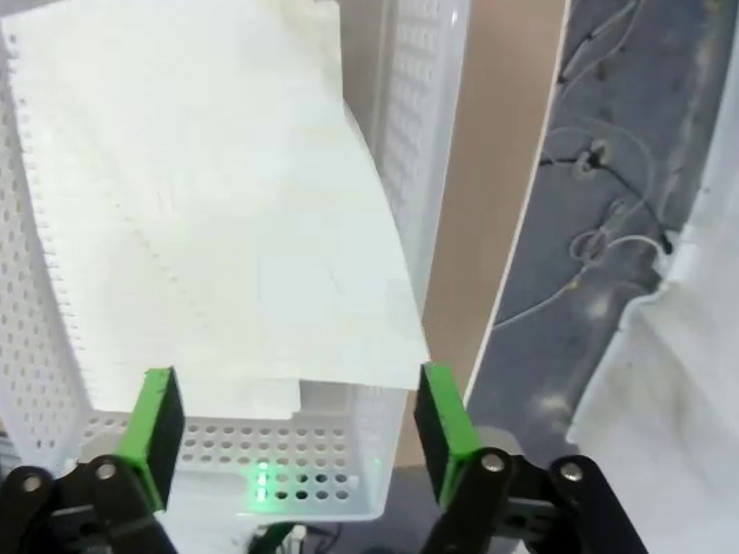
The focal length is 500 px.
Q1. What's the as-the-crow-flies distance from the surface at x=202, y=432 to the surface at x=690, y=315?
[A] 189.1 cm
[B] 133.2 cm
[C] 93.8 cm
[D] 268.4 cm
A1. B

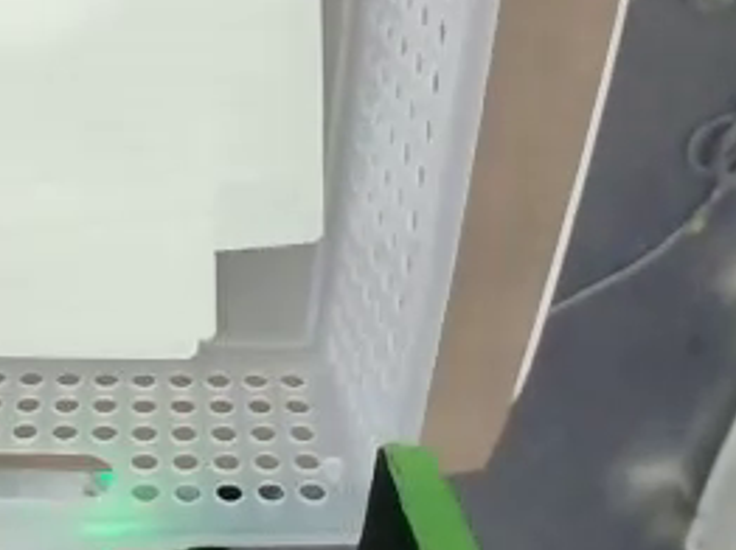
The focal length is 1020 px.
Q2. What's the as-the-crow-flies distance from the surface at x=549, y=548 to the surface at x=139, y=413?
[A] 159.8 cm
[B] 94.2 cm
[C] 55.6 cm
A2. A

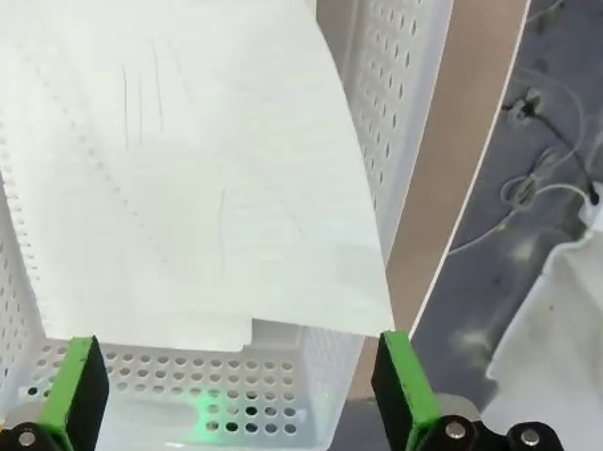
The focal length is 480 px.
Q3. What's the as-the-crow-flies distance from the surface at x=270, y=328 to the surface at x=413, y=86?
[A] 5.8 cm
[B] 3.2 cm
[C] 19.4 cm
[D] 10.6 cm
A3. C

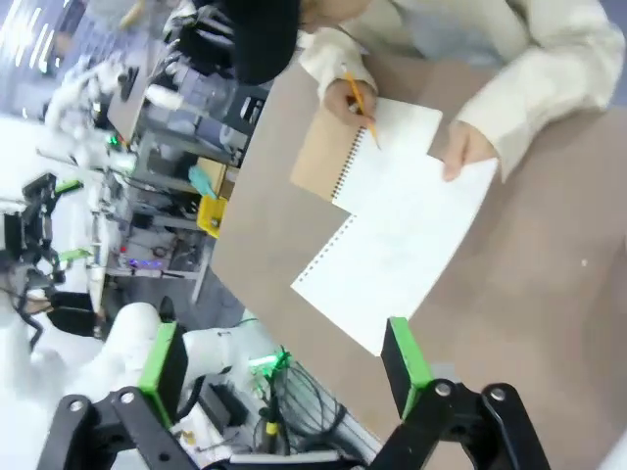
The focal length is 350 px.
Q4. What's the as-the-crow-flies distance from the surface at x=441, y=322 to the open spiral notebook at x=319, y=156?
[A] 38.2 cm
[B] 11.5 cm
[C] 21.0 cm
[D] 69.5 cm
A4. A

